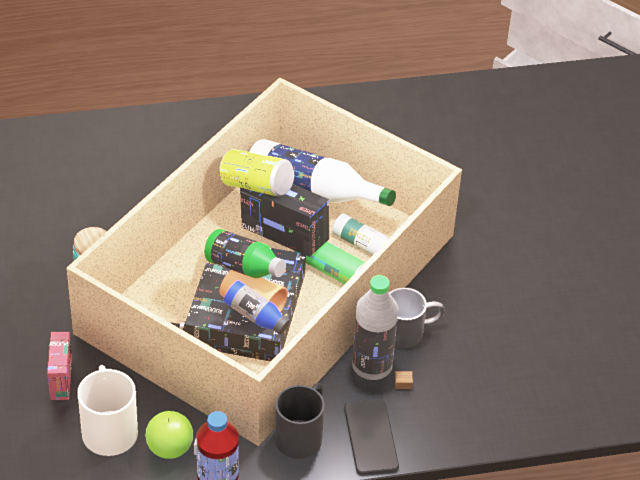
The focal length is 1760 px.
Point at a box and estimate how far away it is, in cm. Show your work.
Position in the image: (59, 366)
Endpoints: (57, 399), (62, 332)
Apparent span = √((62 - 57)² + (399 - 332)²) = 67 px
True span ≈ 11.3 cm
Depth = focal length × true span / apparent span = 1760 × 11.3 / 67 = 296.8 cm
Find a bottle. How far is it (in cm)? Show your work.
Position in the image: (242, 255)
Endpoints: (239, 272), (251, 239)
Apparent span = √((251 - 239)² + (272 - 239)²) = 35 px
True span ≈ 5.9 cm
Depth = focal length × true span / apparent span = 1760 × 5.9 / 35 = 296.7 cm
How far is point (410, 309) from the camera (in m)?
3.08
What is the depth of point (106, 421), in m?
2.81
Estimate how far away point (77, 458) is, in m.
2.87
